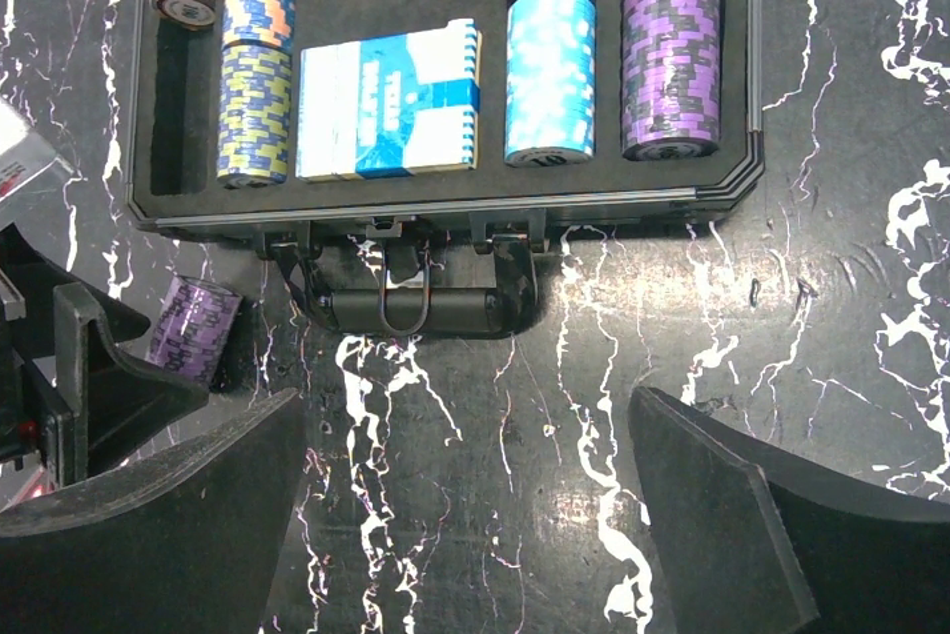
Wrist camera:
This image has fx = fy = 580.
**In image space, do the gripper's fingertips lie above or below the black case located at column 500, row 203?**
below

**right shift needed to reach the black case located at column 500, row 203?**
yes

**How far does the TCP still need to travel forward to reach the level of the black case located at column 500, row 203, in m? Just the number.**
0.129

